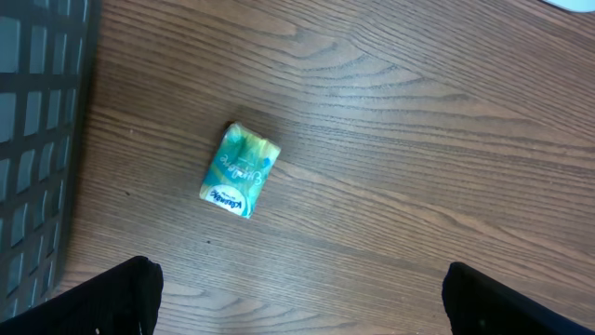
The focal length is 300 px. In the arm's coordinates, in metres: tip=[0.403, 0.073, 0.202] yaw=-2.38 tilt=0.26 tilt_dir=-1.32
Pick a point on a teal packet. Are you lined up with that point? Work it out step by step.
Teal packet: at (246, 154)
Spot straight below the gripper: (272, 160)
Error right in the image: about -0.023 m
Error up in the image: about 0.005 m
Image right, in the arm's axes = (cos(yaw), sin(yaw)) = (cos(-2.38), sin(-2.38)) = (-0.724, -0.690)
Image up, in the arm's axes = (-sin(yaw), cos(yaw)) = (0.690, -0.724)
Move = error right * image right + error up * image up = -0.023 * (-0.724, -0.690) + 0.005 * (0.690, -0.724) = (0.020, 0.012) m
New position = tip + move = (0.403, 0.073) + (0.020, 0.012) = (0.423, 0.085) m
Length of the move = sqrt(0.020^2 + 0.012^2) = 0.023 m
Lined up (within 0.02 m)? 0.023 >= 0.02, so no
